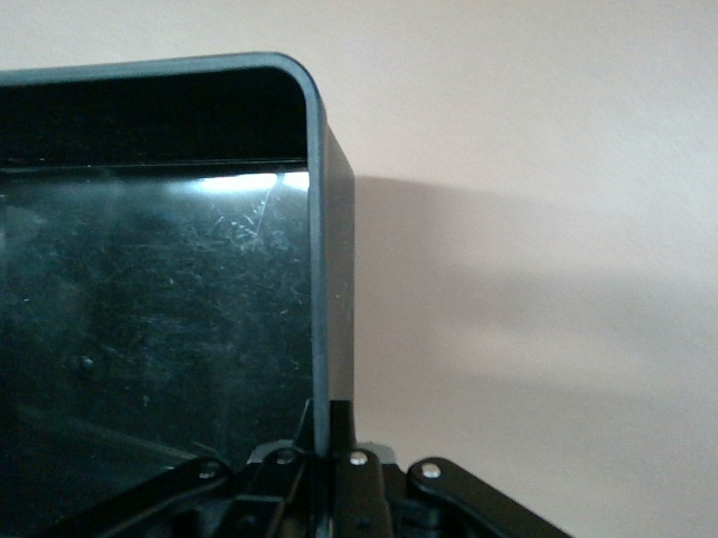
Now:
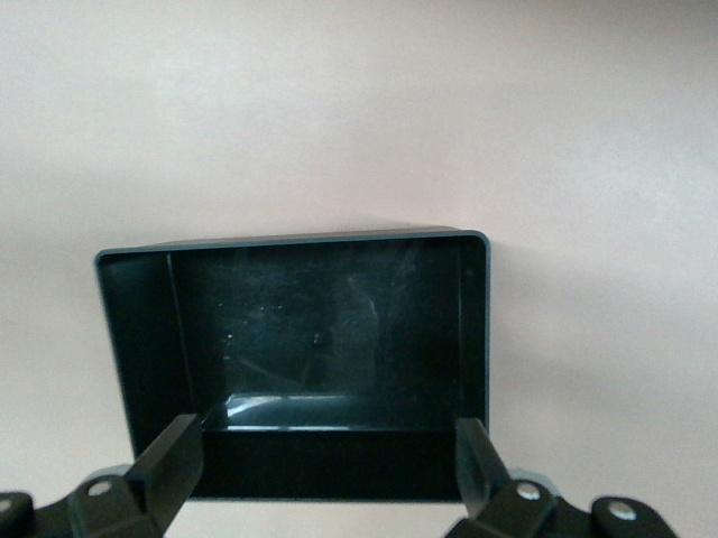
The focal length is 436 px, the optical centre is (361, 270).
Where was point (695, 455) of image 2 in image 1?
out of view
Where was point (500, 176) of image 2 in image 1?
[454, 29]
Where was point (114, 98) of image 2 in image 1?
out of view
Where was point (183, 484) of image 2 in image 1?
on the gripper
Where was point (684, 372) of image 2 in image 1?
out of view
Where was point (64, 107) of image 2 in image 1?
out of view
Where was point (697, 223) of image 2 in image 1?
out of view
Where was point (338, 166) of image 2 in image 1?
[170, 32]
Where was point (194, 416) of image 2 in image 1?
on the gripper
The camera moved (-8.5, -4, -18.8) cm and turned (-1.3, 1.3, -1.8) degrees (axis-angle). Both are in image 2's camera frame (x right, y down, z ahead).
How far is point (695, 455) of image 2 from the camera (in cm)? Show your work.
Match in image 1: out of view, so can't triangulate
Depth ≈ 45.4 cm
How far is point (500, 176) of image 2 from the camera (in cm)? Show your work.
Match in image 1: (454, 29)
Lens distortion: small
With the camera's turn undone = (454, 29) rotated by (1.3, -1.3, 1.8) degrees = (453, 20)
Shift in y = 20 - 176 = -156 px
Pixels from centre = 20 - 270 = -250 px
Depth = (focal length · move down - pixels from centre · move ahead) / shift = (436 · (-4) - (-250) · (-18.8)) / (-156) = (-1744 - 4700) / (-156) = -6444 / (-156) = 41.3 cm
